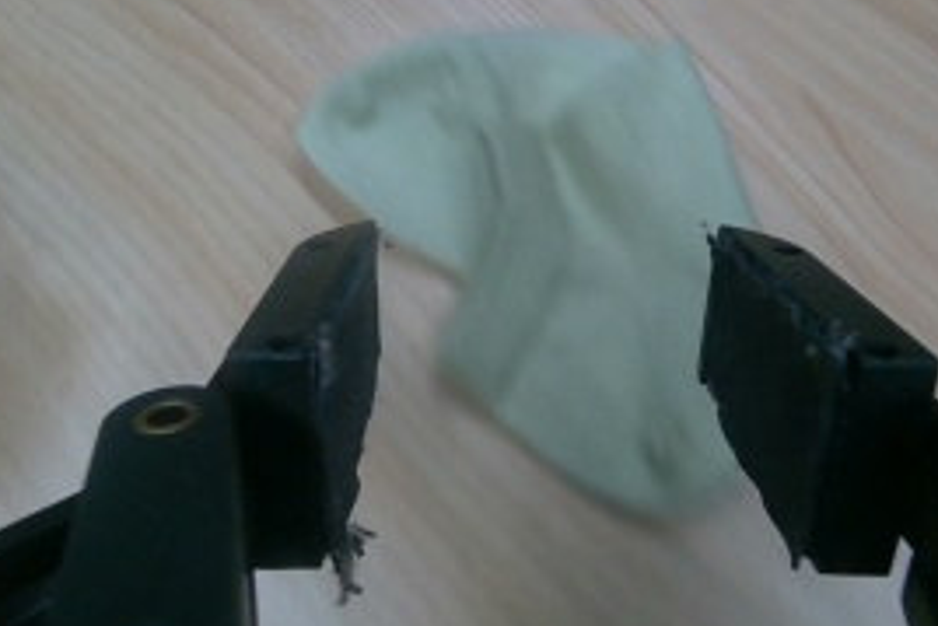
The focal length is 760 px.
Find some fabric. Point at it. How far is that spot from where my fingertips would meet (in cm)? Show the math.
Where the fingertips would meet: at (527, 295), depth ~ 11.2 cm
Fabric: at (526, 155), depth ~ 19.6 cm
Forward = object depth - fingertip depth = 19.6 - 11.2 = 8.4 cm
Right of the fingertips ~ 0.6 cm
Down from the fingertips ~ -3.1 cm
Total distance = sqrt(forward**2 + right**2 + down**2) = sqrt(8.4**2 + 0.6**2 + (-3.1)**2) = 9.0 cm
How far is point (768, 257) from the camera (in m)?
0.093
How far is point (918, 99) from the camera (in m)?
0.203
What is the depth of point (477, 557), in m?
0.160
